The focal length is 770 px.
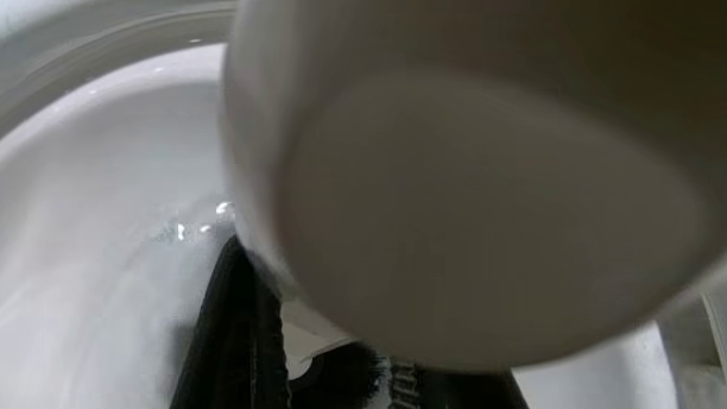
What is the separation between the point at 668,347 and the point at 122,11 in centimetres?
20.4

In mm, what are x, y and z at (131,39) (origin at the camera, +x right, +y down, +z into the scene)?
(-69, -49, 228)

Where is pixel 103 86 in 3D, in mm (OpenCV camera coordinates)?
(-85, -39, 249)

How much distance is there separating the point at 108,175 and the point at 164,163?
0.072ft

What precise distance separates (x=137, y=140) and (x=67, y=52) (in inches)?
2.50

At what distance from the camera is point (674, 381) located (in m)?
0.269

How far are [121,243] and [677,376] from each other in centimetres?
21.4

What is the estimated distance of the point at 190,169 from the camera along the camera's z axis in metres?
0.305

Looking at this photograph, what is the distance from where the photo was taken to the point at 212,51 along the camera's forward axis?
0.822 ft

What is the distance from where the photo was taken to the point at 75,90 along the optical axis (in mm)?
245

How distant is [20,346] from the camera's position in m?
0.300

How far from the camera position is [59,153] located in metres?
0.264

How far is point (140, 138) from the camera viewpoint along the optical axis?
27.7cm

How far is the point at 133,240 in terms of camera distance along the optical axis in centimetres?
31.6
